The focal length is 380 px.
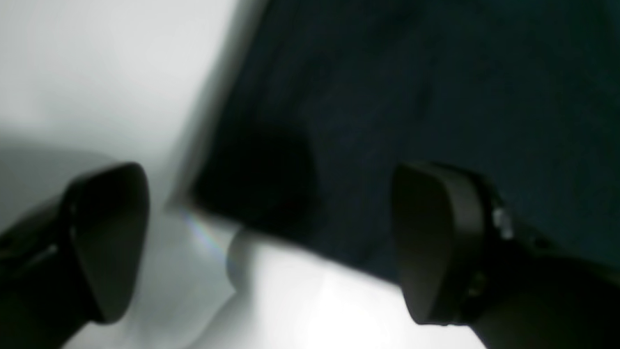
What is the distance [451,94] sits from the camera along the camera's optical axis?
0.171 meters

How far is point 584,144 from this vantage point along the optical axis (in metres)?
0.198

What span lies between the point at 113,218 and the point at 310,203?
7.3 cm

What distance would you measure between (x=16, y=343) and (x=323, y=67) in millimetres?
126

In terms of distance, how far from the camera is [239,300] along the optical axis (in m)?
0.124

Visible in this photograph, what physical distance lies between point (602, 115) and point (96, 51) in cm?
23.4

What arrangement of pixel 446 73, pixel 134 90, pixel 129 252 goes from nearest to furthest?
pixel 129 252 < pixel 134 90 < pixel 446 73

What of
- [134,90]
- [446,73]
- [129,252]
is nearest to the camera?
[129,252]

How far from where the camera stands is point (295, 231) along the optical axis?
0.135 meters

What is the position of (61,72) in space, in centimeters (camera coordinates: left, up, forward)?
(7.9, 3.3, 11.4)

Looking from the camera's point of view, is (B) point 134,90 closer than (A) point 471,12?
Yes

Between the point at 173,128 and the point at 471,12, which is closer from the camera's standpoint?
the point at 173,128

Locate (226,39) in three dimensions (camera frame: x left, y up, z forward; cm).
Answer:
(3.0, 4.9, 13.7)

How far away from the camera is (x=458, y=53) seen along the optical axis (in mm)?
176

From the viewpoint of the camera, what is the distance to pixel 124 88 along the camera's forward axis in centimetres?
12.1

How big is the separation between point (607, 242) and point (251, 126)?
18.2 centimetres

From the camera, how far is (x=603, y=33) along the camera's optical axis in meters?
0.218

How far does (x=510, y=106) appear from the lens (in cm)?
18.3

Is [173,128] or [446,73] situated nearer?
[173,128]

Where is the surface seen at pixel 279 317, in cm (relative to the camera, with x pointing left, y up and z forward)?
(1.1, -4.9, 12.9)

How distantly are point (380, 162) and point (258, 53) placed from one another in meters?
0.063

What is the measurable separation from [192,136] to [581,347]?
0.112 metres

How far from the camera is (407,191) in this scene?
9.2 cm
